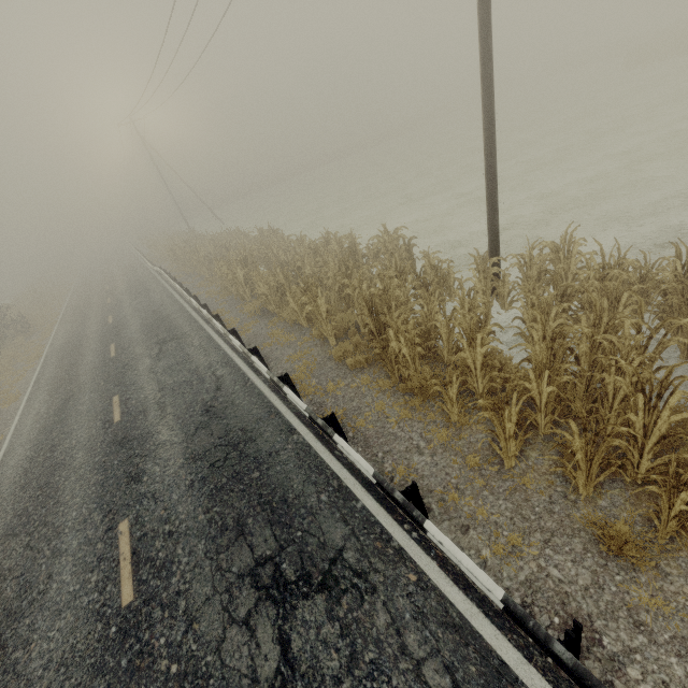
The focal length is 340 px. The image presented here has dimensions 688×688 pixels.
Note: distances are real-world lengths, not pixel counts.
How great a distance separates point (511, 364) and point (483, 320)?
1.18 metres

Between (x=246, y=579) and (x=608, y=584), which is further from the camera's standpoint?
(x=246, y=579)

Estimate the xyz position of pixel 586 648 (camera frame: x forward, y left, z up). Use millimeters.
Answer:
(3443, -2426, -3051)

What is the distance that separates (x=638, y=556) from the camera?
3.61 meters

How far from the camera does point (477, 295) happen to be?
7.85m

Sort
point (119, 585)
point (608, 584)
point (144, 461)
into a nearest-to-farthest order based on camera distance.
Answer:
point (608, 584), point (119, 585), point (144, 461)

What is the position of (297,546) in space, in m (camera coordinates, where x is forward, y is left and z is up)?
(5.07, 0.69, -2.99)

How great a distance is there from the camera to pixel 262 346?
1123cm

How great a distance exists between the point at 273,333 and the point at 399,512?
776 centimetres

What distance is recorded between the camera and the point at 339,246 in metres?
14.8

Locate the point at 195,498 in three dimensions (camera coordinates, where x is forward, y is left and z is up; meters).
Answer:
(6.44, 2.79, -2.89)

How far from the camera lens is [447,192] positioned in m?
21.7

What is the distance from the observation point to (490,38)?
681 centimetres

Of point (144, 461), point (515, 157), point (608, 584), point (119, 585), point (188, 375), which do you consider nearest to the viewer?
point (608, 584)

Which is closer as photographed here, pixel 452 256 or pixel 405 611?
pixel 405 611

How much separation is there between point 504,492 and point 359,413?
3111 millimetres

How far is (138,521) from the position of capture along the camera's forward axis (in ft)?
21.0

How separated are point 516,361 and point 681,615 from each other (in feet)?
15.2

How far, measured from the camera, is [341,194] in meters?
34.9

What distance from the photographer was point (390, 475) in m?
5.77
